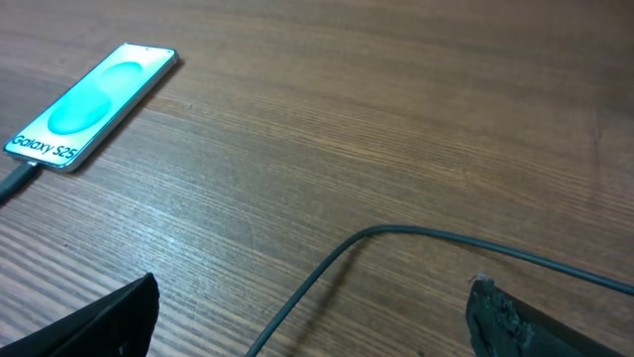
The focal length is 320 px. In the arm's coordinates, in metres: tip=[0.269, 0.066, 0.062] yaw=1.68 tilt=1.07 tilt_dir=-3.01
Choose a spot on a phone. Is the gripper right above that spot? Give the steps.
Phone: at (55, 142)
Going straight down, the gripper lands at: (320, 341)
Error right in the picture ≈ -0.196 m
Error up in the picture ≈ 0.131 m
Picture right, in the arm's axes = (cos(yaw), sin(yaw)) = (cos(1.68), sin(1.68)) = (-0.109, 0.994)
Picture up, in the arm's axes = (-sin(yaw), cos(yaw)) = (-0.994, -0.109)
Move = error right × picture right + error up × picture up = -0.196 × (-0.109, 0.994) + 0.131 × (-0.994, -0.109) = (-0.109, -0.209) m
New position = tip + move = (0.269, 0.066) + (-0.109, -0.209) = (0.160, -0.143) m
Length of the move = √((-0.109)² + (-0.209)²) = 0.236 m
Lined up (within 0.02 m)? 0.236 ≥ 0.02, so no
